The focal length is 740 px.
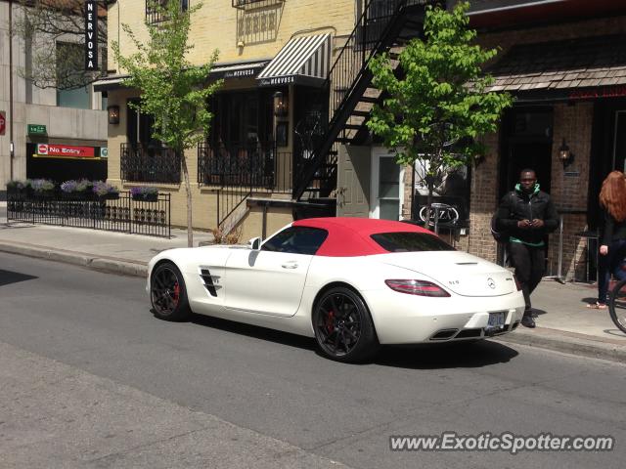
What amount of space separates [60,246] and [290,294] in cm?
1034

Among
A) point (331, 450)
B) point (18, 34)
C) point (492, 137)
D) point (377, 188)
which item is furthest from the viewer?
point (18, 34)

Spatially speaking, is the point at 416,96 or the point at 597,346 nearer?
the point at 597,346

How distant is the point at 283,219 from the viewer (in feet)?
53.9

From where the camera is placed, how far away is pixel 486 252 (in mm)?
13281

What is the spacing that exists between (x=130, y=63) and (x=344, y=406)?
10.7 metres

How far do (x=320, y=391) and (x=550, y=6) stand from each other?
25.8ft

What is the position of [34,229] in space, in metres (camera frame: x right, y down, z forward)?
(-7.67, -0.15, 20.45)

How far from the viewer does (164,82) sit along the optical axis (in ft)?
46.6

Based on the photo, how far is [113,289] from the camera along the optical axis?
451 inches

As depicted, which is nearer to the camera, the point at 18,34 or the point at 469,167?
the point at 469,167

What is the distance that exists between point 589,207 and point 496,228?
12.6ft

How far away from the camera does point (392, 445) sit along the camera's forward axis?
15.7 feet

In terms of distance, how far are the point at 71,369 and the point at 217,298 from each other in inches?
83.7

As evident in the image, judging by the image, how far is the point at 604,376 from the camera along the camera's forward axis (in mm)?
6879

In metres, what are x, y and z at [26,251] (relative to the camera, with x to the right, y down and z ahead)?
(-6.17, 0.37, 16.00)

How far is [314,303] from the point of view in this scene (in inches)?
285

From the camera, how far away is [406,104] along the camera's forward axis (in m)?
10.2

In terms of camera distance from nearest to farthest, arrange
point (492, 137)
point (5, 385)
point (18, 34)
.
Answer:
point (5, 385)
point (492, 137)
point (18, 34)

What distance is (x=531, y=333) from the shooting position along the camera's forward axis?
27.0 ft

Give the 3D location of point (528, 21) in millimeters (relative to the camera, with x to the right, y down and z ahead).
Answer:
(3622, -3573, 12461)

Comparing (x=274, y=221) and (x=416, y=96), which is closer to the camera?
(x=416, y=96)

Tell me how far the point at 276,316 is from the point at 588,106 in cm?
722
